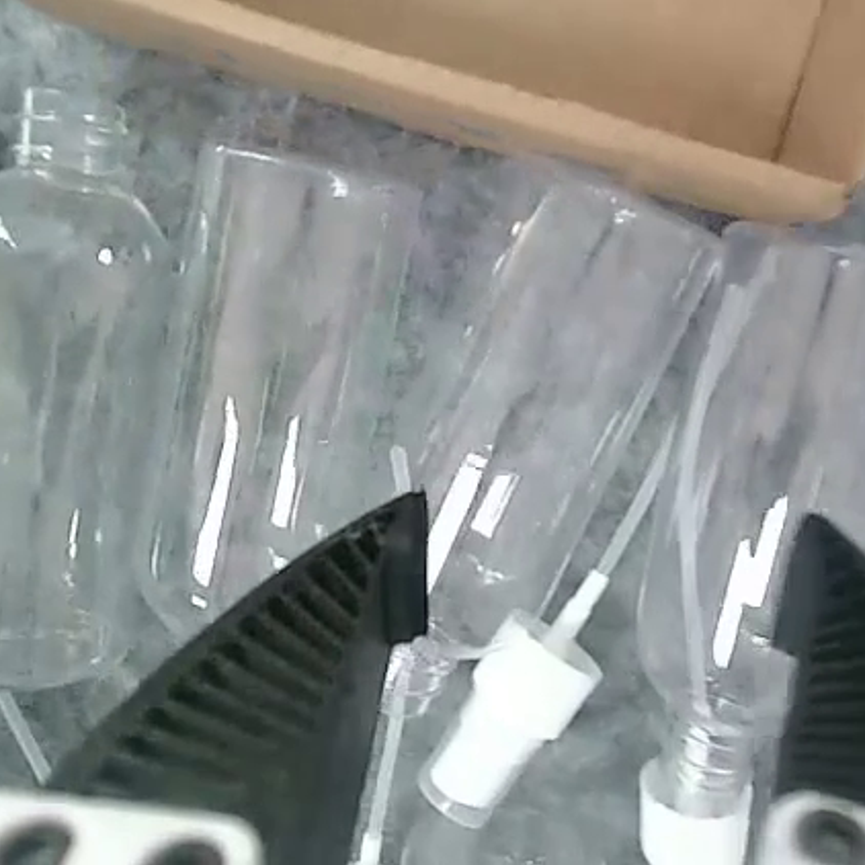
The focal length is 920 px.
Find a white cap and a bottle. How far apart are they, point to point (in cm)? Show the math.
White cap: at (529, 685), depth ≈ 18.8 cm
Bottle: at (52, 265), depth ≈ 20.2 cm
Offset across the image ≈ 13.5 cm
Depth offset = 20.2 - 18.8 = 1.4 cm
Distance = √(offset across the image² + depth offset²) = √(13.5² + 1.4²) = 13.6 cm
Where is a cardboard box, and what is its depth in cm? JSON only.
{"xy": [699, 39], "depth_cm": 19.2}
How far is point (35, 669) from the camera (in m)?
0.21
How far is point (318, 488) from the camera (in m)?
0.21
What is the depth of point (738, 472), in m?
0.20
